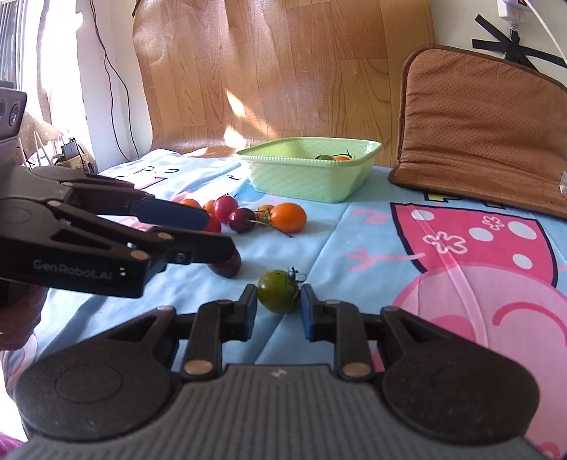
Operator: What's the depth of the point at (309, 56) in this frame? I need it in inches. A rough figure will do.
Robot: Approx. 17 inches.
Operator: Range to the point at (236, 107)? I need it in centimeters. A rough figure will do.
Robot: Approx. 57 centimeters.
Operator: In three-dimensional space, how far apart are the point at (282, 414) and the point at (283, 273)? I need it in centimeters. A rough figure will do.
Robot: Approx. 11 centimeters.
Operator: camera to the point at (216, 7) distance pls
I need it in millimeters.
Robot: Approx. 437 millimeters.
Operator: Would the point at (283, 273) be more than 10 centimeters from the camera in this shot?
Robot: Yep.
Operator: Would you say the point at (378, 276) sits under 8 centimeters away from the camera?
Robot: Nope.
